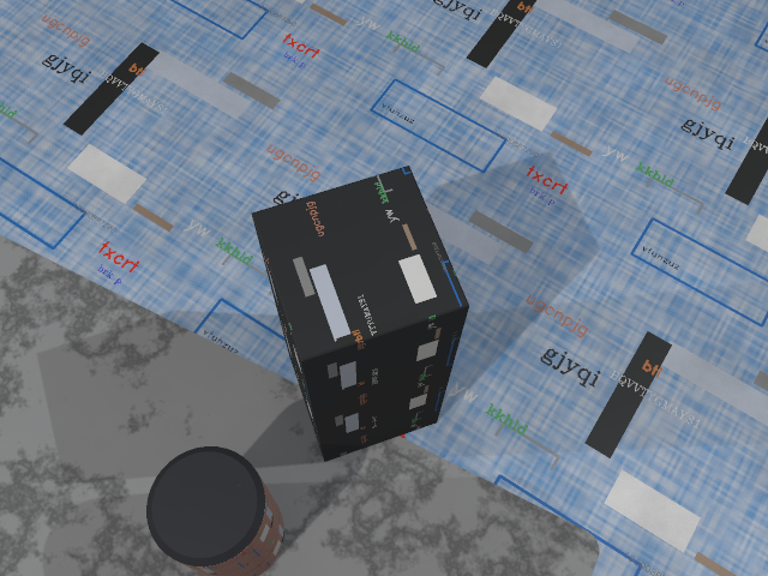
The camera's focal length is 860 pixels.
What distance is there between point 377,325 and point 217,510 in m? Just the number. 0.151
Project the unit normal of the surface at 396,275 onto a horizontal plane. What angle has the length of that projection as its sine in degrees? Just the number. 0
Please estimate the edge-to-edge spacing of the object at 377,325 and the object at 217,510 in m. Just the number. 0.044
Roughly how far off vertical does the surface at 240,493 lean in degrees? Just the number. 90
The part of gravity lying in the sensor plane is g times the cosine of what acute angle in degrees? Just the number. 66
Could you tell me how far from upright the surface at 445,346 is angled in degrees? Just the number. 0
